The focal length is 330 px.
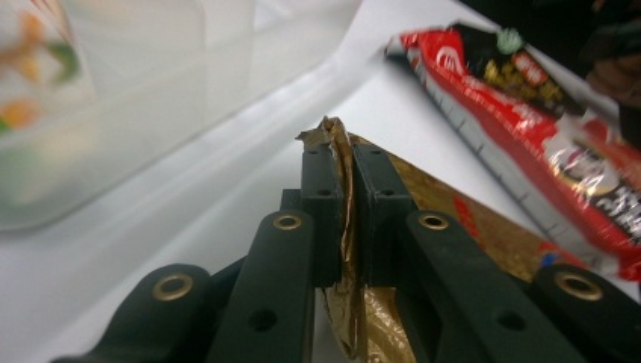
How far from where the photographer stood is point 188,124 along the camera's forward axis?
0.138 metres

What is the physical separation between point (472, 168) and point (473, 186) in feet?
0.056

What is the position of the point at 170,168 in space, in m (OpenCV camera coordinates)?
(-0.065, -0.006, 0.142)

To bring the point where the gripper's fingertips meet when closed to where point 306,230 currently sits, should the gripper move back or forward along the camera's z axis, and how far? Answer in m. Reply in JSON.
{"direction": "back", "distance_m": 0.041}

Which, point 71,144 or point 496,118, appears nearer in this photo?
point 71,144

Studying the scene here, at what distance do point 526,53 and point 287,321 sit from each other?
0.339 meters

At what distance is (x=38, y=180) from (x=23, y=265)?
1.28 inches

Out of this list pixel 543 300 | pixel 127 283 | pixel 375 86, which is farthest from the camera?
pixel 375 86

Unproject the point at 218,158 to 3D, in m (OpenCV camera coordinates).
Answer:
(-0.048, -0.011, 0.154)

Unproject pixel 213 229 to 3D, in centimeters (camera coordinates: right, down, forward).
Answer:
(-4.3, 1.9, 13.3)

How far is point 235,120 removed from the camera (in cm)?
17.1

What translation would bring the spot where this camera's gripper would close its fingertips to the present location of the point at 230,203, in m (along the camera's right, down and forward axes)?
(-0.049, 0.007, 0.031)

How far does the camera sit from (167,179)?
139mm

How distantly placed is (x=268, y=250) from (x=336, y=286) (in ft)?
0.101

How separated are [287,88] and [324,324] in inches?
5.49

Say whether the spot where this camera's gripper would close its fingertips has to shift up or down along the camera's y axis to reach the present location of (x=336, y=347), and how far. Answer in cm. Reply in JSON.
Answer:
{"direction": "down", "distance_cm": 5.6}

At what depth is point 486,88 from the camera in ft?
0.719

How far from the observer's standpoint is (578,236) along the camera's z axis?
0.576 feet

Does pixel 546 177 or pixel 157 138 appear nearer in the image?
pixel 157 138

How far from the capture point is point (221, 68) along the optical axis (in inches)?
4.99

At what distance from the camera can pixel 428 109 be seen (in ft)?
0.798

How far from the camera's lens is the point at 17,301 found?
9.8cm

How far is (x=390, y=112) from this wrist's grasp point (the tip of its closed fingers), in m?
0.129

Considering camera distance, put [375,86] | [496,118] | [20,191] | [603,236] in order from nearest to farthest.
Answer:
[20,191], [603,236], [496,118], [375,86]

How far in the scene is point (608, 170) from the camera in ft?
0.602

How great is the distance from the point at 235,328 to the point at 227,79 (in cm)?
11.2

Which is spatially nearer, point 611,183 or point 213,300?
point 213,300
